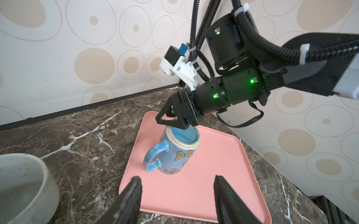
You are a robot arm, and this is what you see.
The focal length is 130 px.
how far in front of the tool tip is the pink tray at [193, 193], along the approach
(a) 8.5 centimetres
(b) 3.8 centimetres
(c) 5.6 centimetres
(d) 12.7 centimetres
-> (d)
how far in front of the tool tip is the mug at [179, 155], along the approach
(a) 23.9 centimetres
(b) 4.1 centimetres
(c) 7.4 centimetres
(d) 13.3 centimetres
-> (d)
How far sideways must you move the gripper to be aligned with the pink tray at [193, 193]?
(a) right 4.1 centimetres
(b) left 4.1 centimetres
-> (a)
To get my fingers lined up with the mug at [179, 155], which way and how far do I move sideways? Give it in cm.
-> right 0.4 centimetres
